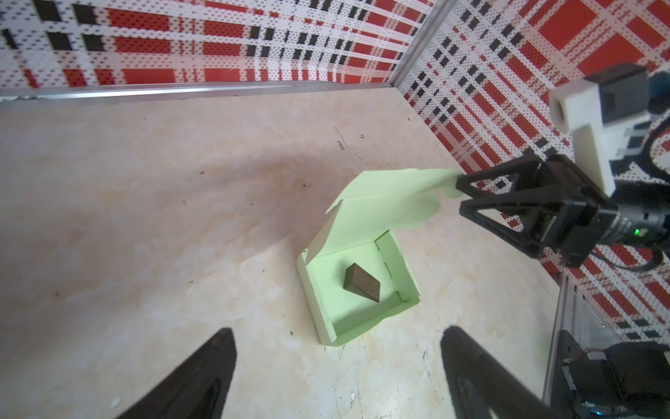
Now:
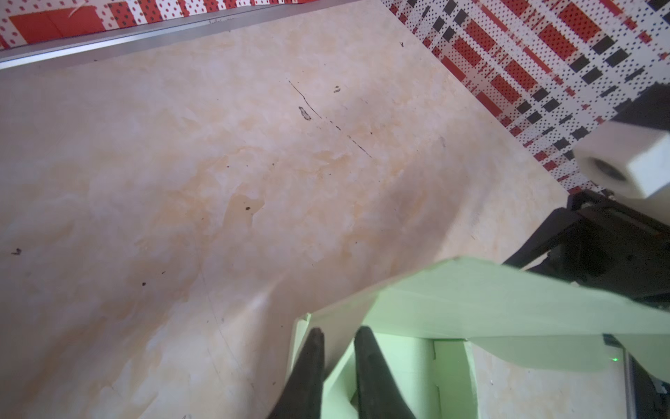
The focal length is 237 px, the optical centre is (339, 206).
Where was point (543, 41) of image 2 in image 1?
[504, 134]
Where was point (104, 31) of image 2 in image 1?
[239, 81]
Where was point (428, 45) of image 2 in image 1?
[428, 123]
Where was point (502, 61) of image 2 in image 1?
[478, 142]
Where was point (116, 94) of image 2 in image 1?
[246, 113]
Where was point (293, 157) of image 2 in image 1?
[331, 167]
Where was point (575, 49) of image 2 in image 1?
[524, 142]
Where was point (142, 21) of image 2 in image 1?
[258, 79]
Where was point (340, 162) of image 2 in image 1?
hidden
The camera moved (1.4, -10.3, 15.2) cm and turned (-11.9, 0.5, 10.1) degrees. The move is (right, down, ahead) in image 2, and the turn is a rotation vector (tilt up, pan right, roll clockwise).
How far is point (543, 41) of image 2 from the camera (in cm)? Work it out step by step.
In image 1: (504, 134)
Lens distortion: small, but non-square pixels can throw off triangulation
Depth by eye ≈ 44.7 cm
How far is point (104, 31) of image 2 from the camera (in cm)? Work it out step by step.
In image 1: (239, 81)
Lens distortion: small, but non-square pixels can throw off triangulation
Depth by eye ≈ 26.8 cm
